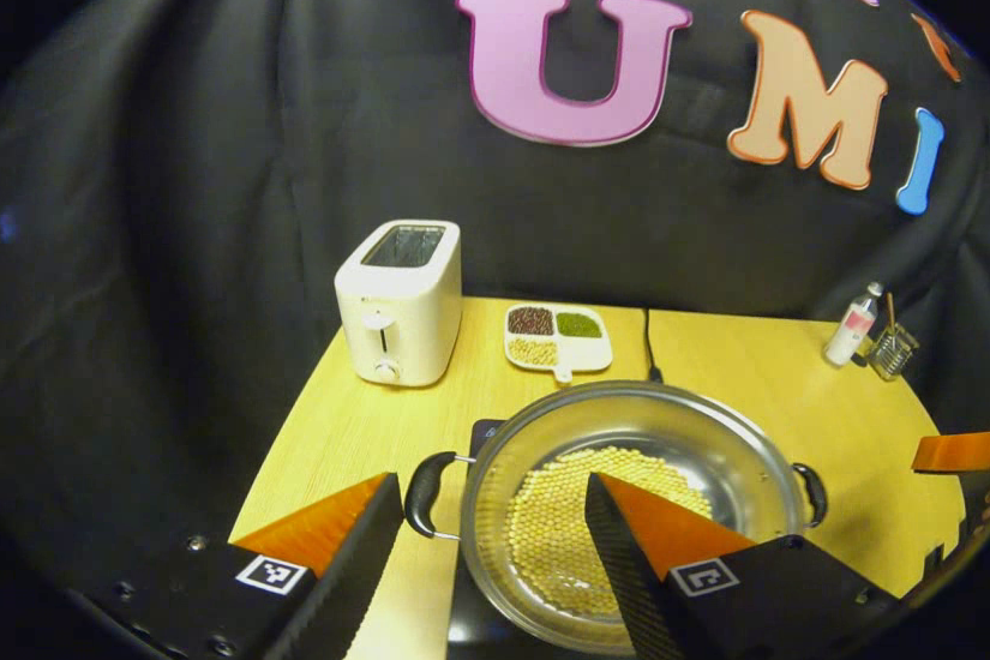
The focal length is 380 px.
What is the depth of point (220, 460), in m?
0.522
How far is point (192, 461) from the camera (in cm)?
46.2
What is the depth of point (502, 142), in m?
0.504
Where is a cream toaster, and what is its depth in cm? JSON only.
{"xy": [402, 273], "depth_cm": 42.3}
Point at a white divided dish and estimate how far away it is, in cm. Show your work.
Location: (583, 354)
Edges: (504, 343), (610, 343)
Apparent size = 610 - 504 = 106 px
Physical size ≈ 16.3 cm
Distance from the camera = focal length × physical size / apparent size = 380 × 16.3 / 106 = 58.4 cm
